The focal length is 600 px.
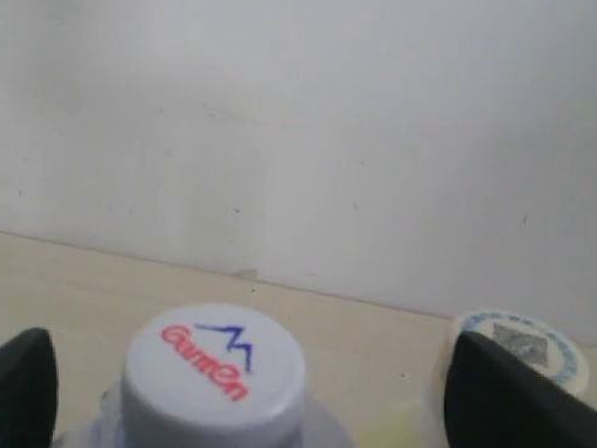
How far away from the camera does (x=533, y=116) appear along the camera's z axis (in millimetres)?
436

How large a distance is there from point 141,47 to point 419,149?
0.229 meters

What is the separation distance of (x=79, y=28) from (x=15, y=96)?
90 millimetres

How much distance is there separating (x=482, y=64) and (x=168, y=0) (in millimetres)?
231

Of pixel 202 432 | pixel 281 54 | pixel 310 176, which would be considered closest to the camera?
pixel 202 432

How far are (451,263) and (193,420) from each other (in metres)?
0.431

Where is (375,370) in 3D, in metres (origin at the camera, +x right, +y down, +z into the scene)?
(0.056, 0.107, 0.450)

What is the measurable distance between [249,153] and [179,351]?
39.3cm

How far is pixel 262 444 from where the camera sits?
0.097 metres

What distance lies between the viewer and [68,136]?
512 mm

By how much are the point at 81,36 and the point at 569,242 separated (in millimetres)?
409

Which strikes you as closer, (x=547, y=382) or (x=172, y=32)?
(x=547, y=382)

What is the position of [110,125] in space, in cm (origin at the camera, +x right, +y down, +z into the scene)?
(-15.8, -8.3, 50.0)

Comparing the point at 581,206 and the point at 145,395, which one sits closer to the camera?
the point at 145,395

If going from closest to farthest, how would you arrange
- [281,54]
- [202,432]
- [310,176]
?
[202,432], [281,54], [310,176]

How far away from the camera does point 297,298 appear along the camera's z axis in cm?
52.2

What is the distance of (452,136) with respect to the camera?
0.453 metres

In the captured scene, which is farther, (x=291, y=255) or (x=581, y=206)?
(x=291, y=255)

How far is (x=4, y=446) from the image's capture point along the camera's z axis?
92 millimetres

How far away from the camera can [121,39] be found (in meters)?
0.465

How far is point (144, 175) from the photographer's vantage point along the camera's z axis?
0.516 m

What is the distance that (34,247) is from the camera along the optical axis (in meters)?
0.541

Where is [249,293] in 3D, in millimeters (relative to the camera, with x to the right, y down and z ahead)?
(-42, 60, 520)
